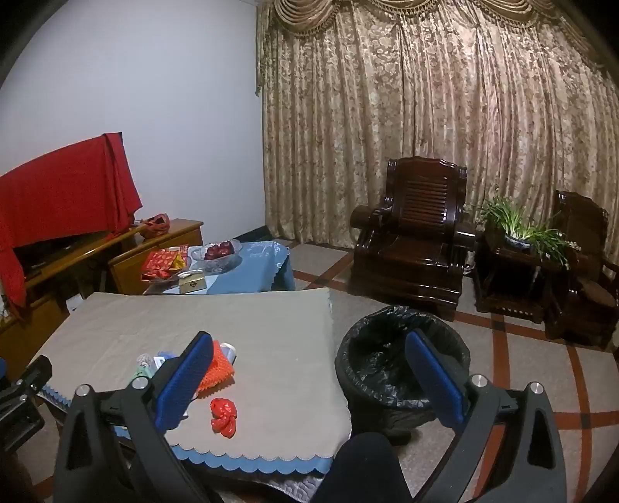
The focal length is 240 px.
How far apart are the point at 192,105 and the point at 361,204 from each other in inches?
79.29

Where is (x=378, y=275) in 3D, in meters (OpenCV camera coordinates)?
(0.463, 0.080, 1.578)

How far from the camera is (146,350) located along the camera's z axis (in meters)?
0.592

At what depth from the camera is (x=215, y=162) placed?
2185mm

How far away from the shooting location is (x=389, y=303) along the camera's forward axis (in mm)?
1620

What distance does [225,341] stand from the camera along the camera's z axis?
65.4cm

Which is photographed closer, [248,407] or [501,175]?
[248,407]

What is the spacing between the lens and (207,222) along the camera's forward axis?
89.92 inches

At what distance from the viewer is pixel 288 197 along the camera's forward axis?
2775mm

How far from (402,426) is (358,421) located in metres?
0.111

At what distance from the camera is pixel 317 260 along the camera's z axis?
7.719 feet

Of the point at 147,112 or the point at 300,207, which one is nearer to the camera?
the point at 147,112

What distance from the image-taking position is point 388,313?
0.667 metres

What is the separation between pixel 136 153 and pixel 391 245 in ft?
7.231

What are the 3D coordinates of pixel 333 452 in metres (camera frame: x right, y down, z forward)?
(0.044, 0.355, 0.344)

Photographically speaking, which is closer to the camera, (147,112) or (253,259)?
(253,259)

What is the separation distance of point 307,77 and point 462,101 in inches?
64.66

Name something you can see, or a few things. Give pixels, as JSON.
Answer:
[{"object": "black-lined round bin", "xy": [402, 364]}]
